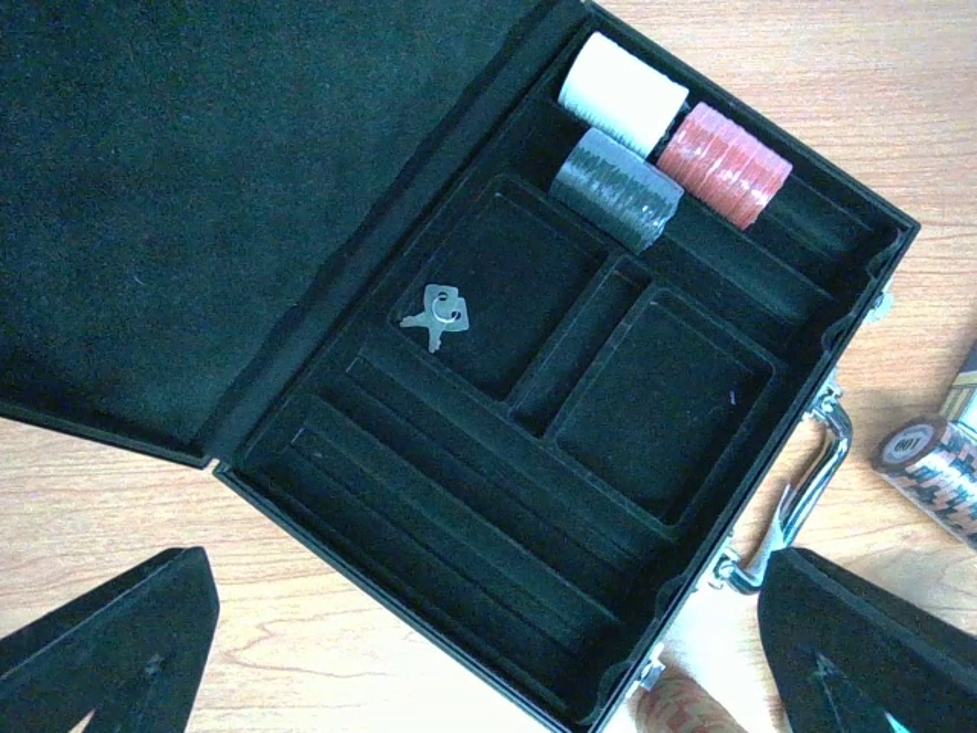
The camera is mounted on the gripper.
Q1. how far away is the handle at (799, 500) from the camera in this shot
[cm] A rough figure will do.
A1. It's 30 centimeters away.

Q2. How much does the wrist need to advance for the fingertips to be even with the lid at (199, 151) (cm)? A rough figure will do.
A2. Something like 13 centimeters.

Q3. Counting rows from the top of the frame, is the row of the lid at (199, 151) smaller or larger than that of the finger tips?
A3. The row number is smaller for the lid at (199, 151).

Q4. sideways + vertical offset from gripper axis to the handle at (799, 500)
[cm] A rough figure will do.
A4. Aligning the claw with the handle at (799, 500) in the gripper frame takes 16 centimeters right and 11 centimeters down.

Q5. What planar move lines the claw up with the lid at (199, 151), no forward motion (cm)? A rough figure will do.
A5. The move is 9 centimeters left and 5 centimeters up.

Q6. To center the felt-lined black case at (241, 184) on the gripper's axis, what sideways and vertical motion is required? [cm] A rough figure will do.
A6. The in-plane displacement from the gripper axis to the felt-lined black case at (241, 184) amounts to 9 centimeters left and 4 centimeters up.

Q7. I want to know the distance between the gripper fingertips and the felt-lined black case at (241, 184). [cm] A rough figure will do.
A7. Distance is 17 centimeters.

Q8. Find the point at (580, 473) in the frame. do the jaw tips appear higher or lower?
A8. In the frame, the jaw tips appear lower than the point at (580, 473).

